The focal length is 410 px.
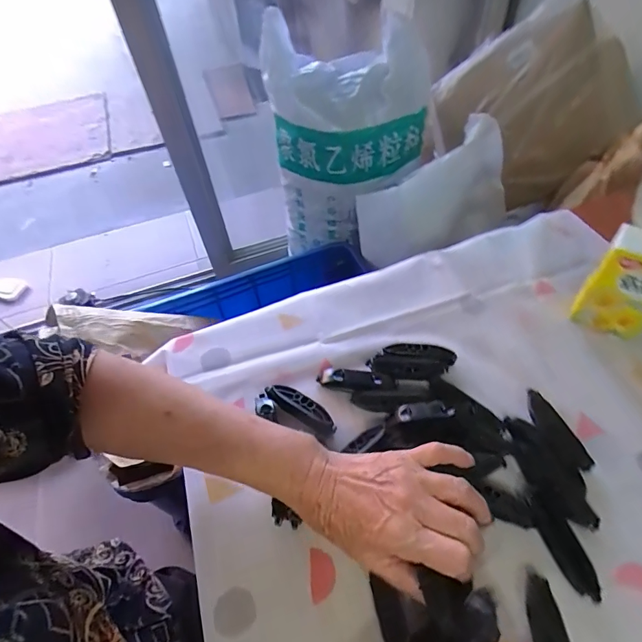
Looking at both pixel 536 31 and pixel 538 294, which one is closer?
pixel 538 294

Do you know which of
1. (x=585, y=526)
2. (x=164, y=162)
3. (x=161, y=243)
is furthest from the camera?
(x=164, y=162)

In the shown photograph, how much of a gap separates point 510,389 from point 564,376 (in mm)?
61

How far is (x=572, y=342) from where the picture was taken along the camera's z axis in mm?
448

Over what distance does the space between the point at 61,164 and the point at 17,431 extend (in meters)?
1.906

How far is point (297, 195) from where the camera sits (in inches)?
37.68

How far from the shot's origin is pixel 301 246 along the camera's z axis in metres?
1.068

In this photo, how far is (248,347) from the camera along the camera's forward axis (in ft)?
1.514

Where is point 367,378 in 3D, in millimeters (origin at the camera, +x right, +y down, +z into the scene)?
(46, 58, 410)

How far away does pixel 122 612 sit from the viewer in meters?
0.341

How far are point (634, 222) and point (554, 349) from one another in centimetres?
14.4

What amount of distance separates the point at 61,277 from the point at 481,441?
1579 mm

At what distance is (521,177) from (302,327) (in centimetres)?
82.1

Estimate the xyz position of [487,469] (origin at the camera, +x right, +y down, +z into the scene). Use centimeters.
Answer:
(14.8, 13.2, 36.3)

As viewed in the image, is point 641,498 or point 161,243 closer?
point 641,498

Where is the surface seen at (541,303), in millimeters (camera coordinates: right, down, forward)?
(255, -21, 473)

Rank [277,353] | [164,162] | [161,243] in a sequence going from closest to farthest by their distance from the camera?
[277,353] → [161,243] → [164,162]

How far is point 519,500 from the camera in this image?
1.127 feet

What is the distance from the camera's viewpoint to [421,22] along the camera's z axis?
44.10 inches

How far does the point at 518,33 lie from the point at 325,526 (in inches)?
37.72

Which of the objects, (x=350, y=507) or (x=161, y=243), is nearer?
(x=350, y=507)

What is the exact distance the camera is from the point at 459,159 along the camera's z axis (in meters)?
0.757

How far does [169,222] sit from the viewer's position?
151.0cm
